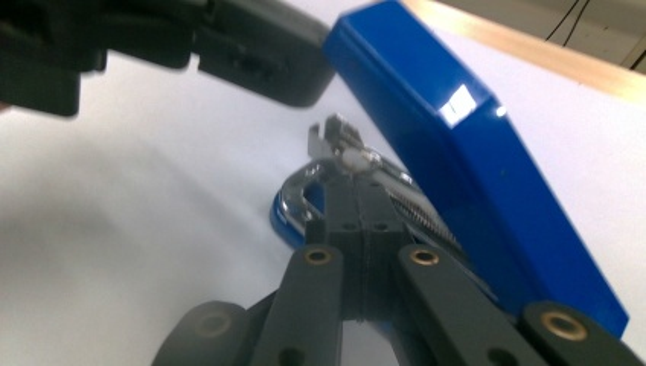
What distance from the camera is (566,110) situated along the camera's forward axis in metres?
0.204

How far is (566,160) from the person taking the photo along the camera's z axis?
0.575 feet

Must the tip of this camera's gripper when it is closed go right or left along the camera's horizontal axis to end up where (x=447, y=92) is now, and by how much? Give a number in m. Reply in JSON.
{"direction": "right", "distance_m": 0.023}

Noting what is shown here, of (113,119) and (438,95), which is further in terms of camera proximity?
(113,119)

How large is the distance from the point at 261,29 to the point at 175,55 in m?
0.023

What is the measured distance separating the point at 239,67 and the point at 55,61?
42 mm

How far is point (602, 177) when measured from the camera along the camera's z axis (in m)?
0.168

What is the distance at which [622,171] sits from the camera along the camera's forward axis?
171mm

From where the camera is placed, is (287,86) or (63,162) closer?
(287,86)

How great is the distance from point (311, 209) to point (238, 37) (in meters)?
0.066

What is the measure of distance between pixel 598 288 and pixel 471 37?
0.935 feet

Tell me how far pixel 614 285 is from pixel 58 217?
9.15 inches

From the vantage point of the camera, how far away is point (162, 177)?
159 millimetres

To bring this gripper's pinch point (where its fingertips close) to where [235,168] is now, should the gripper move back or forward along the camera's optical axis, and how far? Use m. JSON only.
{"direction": "forward", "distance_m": 0.052}

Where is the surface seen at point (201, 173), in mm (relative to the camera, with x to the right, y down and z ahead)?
(-59, -5, 162)

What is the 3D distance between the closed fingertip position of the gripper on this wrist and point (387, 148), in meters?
0.073

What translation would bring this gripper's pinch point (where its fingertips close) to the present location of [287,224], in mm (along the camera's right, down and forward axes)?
(-23, 11, 21)

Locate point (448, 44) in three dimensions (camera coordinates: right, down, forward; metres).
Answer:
(0.097, -0.106, 0.254)

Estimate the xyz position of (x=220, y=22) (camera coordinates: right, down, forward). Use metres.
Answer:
(-0.026, -0.041, 0.085)

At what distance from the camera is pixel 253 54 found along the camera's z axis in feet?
0.302

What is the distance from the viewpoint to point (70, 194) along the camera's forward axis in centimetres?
15.1

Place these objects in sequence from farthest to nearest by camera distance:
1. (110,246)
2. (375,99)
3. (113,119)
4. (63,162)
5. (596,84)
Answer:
(596,84)
(113,119)
(63,162)
(110,246)
(375,99)

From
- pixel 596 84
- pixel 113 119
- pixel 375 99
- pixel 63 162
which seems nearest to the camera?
pixel 375 99

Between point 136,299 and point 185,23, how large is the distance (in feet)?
0.323

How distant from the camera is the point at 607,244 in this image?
0.142 meters

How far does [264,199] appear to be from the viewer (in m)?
0.153

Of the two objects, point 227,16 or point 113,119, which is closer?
point 227,16
